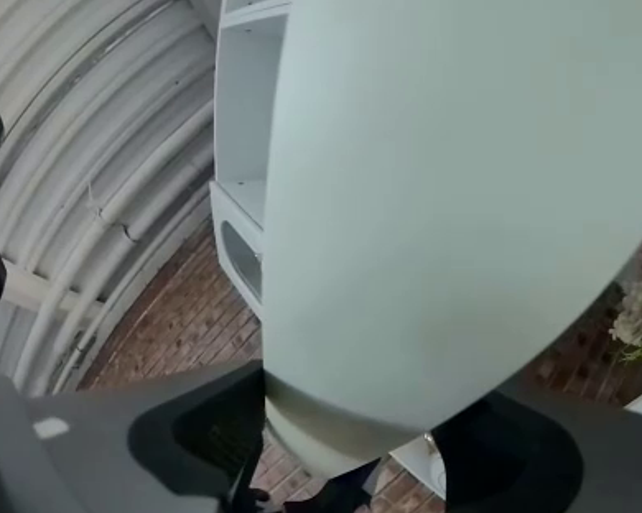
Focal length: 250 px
(1) What's the range from the camera to the point at (x=206, y=232)? No need to be exact.
Solution: Around 51 inches.
(2) does the point at (x=153, y=155) exceed 20 inches in distance from the camera
Solution: Yes.
(3) What's the range from the camera to the point at (x=134, y=112)? No need to be exact.
Solution: Around 42 inches.
(4) what depth is the point at (x=185, y=231) at
No need to be exact.
Solution: Around 51 inches.
